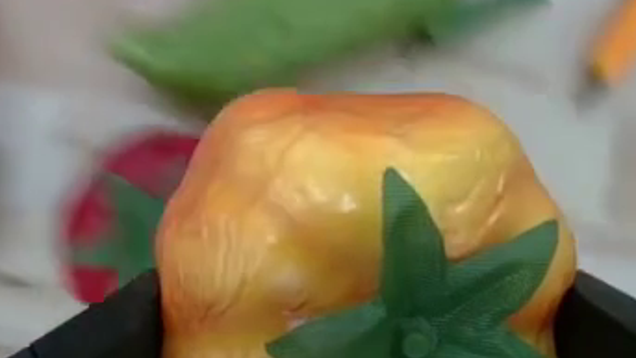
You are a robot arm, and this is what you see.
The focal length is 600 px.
1. Which is at less depth: the spot at pixel (119,262) or the spot at pixel (572,147)?
the spot at pixel (119,262)
2. Could you estimate how far the spot at pixel (596,242) is from the camera in centimetres? Don't use digits.
twenty-four centimetres
3. How much distance lies between the spot at pixel (19,175) and the spot at pixel (572,147), point to point in centimetres? Don't use digits.
twenty-two centimetres
4. What's the z-distance of the spot at pixel (492,134) from the camera in centimetres? Don't use digits.
nine centimetres
5. Work out how far the spot at pixel (203,32) is from the camera's viewpoint. Give it in centimetres. Don't use digits.
twenty centimetres
6. What's the distance from my viewpoint to the spot at pixel (586,51) in centimetres? Don't use digits.
twenty-five centimetres
7. What is the true 3D distance from the spot at pixel (119,262) to the spot at pixel (586,51) in centimetres? Don't use digits.
twenty centimetres
